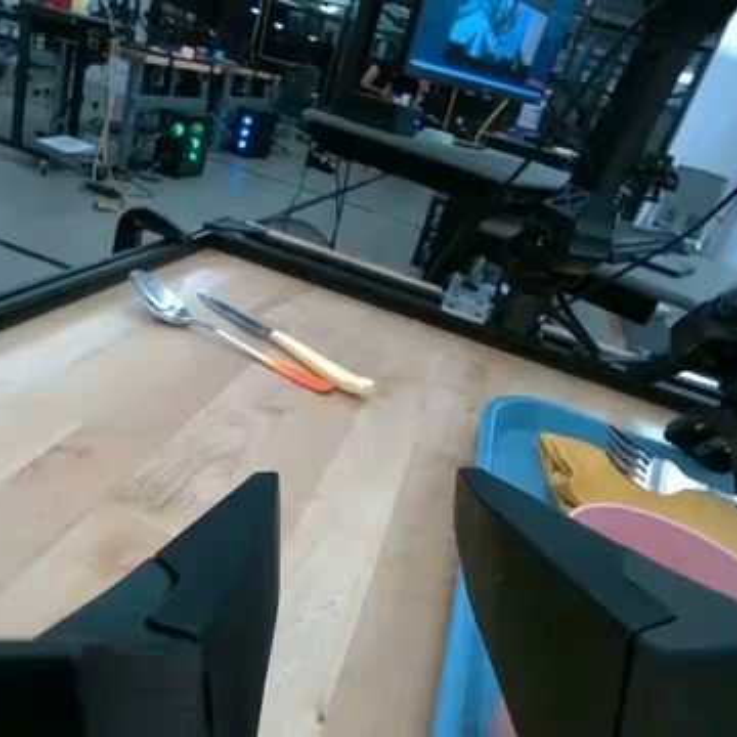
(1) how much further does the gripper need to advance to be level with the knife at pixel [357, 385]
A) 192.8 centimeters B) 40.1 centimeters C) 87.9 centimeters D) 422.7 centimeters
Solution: B
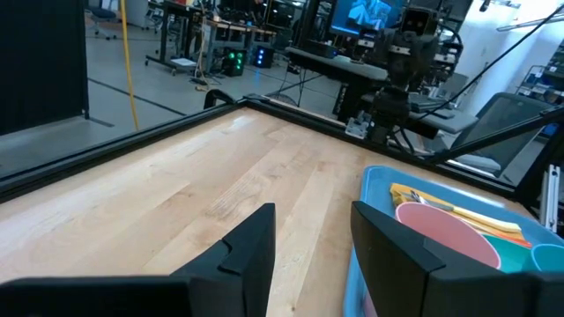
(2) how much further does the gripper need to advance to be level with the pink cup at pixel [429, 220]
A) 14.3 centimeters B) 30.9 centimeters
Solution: A
